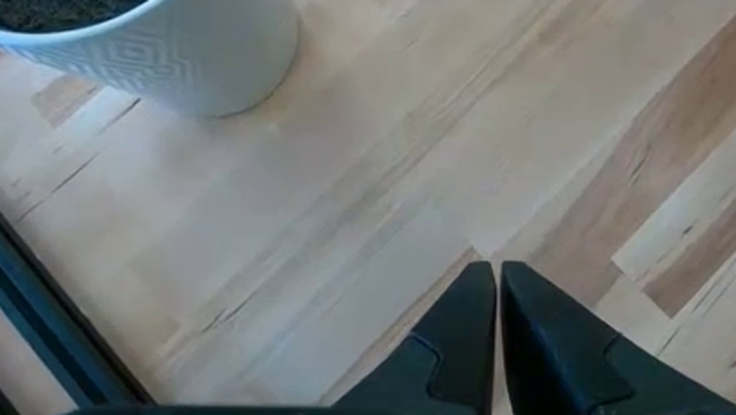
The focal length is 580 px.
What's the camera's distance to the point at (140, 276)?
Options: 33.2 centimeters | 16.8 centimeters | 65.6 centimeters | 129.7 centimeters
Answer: 33.2 centimeters
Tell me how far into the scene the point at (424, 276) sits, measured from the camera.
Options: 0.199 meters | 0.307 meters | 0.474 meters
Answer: 0.307 meters
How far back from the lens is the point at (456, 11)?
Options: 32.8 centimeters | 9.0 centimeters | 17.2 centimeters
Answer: 32.8 centimeters
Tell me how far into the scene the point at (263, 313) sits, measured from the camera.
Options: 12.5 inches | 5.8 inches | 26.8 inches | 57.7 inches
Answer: 12.5 inches
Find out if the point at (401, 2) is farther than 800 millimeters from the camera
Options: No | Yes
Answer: No
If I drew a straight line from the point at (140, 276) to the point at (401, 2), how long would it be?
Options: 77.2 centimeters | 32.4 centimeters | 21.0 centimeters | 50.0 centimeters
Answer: 21.0 centimeters
